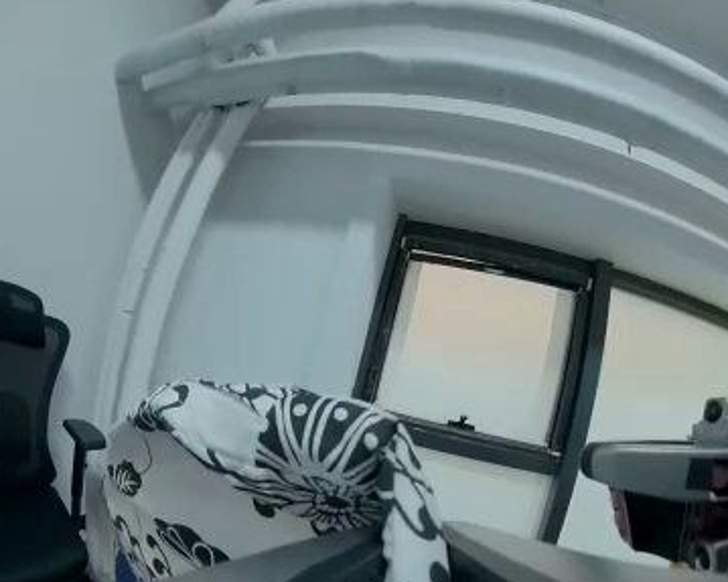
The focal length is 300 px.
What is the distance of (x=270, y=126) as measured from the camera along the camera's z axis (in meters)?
1.39

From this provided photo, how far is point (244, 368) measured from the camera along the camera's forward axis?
3.494 feet

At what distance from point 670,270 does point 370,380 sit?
1.38 metres

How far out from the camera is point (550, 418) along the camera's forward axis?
1.03m

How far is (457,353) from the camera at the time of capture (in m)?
1.22

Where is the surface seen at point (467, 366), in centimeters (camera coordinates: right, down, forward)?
(42.8, 30.3, 119.1)

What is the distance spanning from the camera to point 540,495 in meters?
0.91

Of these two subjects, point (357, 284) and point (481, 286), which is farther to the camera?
point (481, 286)

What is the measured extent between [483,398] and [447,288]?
50.1cm

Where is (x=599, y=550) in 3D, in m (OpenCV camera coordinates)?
(0.954, 1.022, 0.723)

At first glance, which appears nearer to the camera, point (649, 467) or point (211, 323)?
point (649, 467)

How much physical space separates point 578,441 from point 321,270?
1.16 m

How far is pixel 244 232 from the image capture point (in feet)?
4.12

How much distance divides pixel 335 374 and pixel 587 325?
1.01 meters

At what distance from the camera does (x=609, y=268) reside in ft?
3.54

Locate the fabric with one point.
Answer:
(406,546)

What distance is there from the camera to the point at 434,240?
131.2 centimetres

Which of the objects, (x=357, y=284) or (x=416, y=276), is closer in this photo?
(x=357, y=284)
